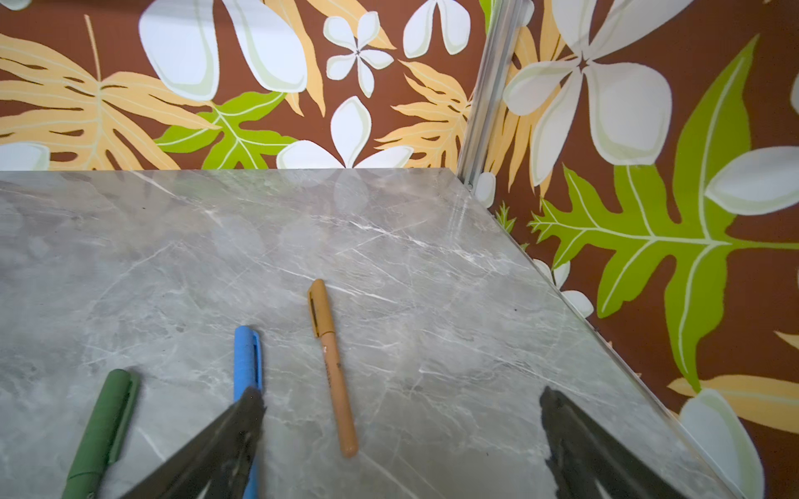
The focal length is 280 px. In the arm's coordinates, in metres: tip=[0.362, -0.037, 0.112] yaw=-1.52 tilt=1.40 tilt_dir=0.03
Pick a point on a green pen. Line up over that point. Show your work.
Green pen: at (104, 435)
Going straight down, the gripper lands: below the image
Gap right in the image: about -0.159 m
Gap up in the image: about 0.026 m
Image right, in the arm's axes = (cos(yaw), sin(yaw)) = (cos(-1.52), sin(-1.52)) = (0.051, -0.999)
Image up, in the arm's axes = (-sin(yaw), cos(yaw)) = (0.999, 0.051)
Move = gap right * image right + gap up * image up = -0.159 * (0.051, -0.999) + 0.026 * (0.999, 0.051) = (0.018, 0.160) m
New position = tip + move = (0.362, -0.037) + (0.018, 0.160) = (0.380, 0.123) m
Distance to move = sqrt(0.018^2 + 0.160^2) = 0.161 m
Lined up already (within 0.02 m)? 0.161 >= 0.02, so no
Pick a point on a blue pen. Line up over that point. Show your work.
Blue pen: at (248, 366)
Going straight down, the gripper lands: below the image
Gap right in the image: about -0.095 m
Gap up in the image: about 0.067 m
Image right, in the arm's axes = (cos(yaw), sin(yaw)) = (cos(-1.52), sin(-1.52)) = (0.051, -0.999)
Image up, in the arm's axes = (-sin(yaw), cos(yaw)) = (0.999, 0.051)
Move = gap right * image right + gap up * image up = -0.095 * (0.051, -0.999) + 0.067 * (0.999, 0.051) = (0.062, 0.098) m
New position = tip + move = (0.362, -0.037) + (0.062, 0.098) = (0.424, 0.061) m
Distance to move = sqrt(0.062^2 + 0.098^2) = 0.116 m
Lined up already (within 0.02 m)? 0.116 >= 0.02, so no
